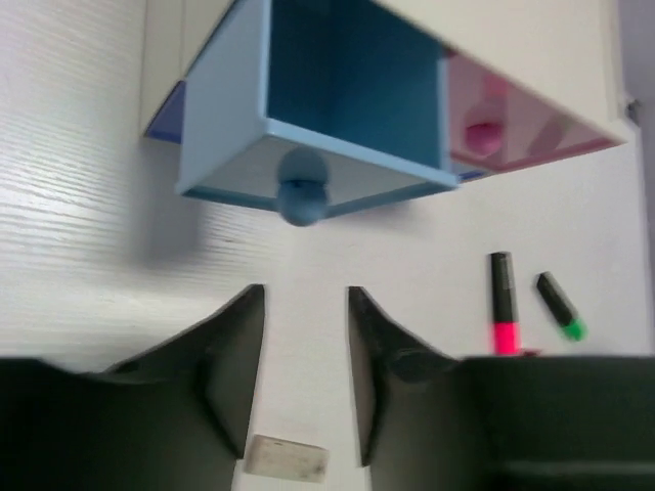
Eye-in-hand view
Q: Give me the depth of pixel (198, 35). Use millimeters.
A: 149 mm
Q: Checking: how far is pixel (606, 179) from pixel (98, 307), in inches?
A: 29.4 in
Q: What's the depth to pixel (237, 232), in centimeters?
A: 26.1 cm
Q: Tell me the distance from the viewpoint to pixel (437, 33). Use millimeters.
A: 140 mm
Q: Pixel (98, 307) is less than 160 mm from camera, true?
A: no
